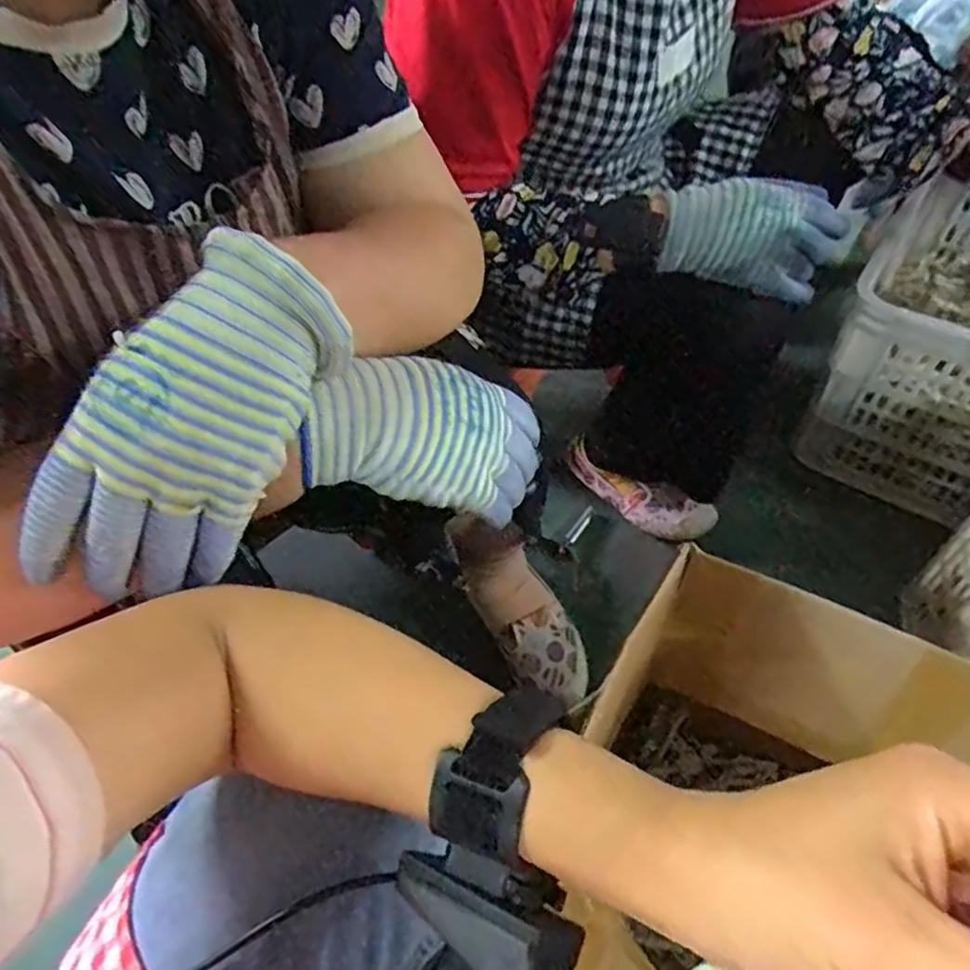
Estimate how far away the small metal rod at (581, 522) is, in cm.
94.3
